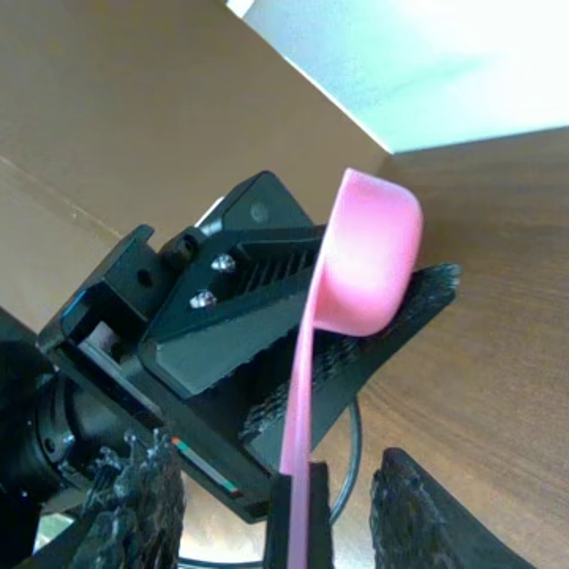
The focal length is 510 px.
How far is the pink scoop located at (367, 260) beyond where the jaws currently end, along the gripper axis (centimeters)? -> It's 5.0 cm.
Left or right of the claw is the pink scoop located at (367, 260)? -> Right, no doubt.
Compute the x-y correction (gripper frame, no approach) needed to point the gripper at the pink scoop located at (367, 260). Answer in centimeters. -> You'd move 2.1 cm to the right and 2.2 cm up.
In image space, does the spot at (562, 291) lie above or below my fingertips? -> In the photo, the spot at (562, 291) is above the fingertips.
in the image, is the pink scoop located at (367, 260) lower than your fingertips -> No.
